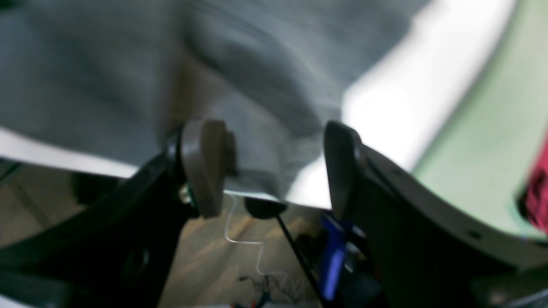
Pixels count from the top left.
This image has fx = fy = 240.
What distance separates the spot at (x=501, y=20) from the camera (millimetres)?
I'd say 190 mm.

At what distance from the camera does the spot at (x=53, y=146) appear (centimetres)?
I'd estimate 12.4 cm.

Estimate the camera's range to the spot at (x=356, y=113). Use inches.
7.2 in or so.

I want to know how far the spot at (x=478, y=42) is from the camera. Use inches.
Roughly 7.6 in from the viewpoint.

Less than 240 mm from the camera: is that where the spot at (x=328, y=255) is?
no

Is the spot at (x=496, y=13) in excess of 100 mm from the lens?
yes

